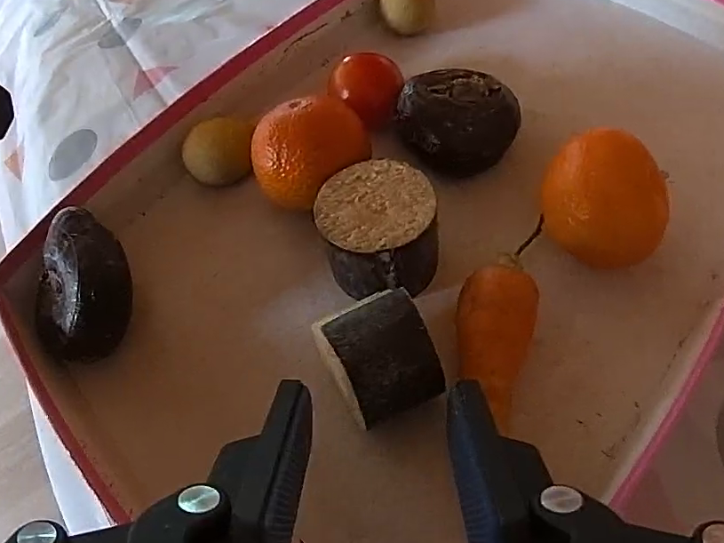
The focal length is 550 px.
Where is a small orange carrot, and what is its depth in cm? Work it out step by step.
Location: (497, 328)
Edge pixels: (456, 312), (536, 322)
Size in pixels = √((536 − 456)² + (322 − 312)²) = 81 px
Real size ≈ 2.2 cm
Depth = focal length × real size / size in pixels = 550 × 2.2 / 81 = 14.9 cm
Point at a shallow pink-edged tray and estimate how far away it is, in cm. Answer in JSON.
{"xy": [702, 350], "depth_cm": 11.6}
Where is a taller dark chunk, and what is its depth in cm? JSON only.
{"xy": [377, 226], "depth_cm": 14.9}
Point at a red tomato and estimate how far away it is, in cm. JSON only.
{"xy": [366, 85], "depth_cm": 18.9}
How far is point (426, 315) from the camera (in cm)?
16.1
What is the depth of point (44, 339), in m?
0.158
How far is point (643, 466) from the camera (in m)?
0.103
